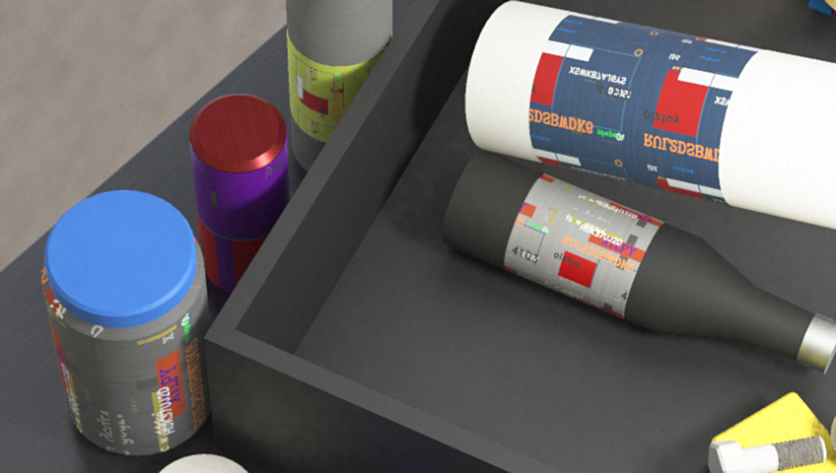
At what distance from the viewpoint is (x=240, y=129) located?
4.484ft

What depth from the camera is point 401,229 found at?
1490 mm

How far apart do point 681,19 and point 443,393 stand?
12.25 inches

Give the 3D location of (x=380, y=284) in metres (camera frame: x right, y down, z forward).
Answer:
(-0.022, 0.028, 1.469)

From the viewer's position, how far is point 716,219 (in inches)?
58.96

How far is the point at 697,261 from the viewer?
1412 mm

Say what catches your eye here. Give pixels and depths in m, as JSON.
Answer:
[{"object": "bottle", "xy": [621, 261], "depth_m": 1.414}, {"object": "can", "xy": [238, 181], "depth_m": 1.363}]

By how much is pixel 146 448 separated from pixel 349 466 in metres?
0.123

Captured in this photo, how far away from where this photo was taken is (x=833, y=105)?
1.331 meters

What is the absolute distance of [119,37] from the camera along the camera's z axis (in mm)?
1990

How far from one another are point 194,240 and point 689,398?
30.9 cm

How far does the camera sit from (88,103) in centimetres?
201.2

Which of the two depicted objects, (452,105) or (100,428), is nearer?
(100,428)

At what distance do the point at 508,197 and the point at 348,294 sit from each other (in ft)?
0.368

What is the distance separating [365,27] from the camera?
1.395 metres

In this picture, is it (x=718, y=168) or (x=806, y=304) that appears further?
(x=806, y=304)

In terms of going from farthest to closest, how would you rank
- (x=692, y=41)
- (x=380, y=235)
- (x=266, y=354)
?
(x=380, y=235) → (x=692, y=41) → (x=266, y=354)

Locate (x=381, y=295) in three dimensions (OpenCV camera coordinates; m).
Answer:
(-0.022, 0.034, 1.464)
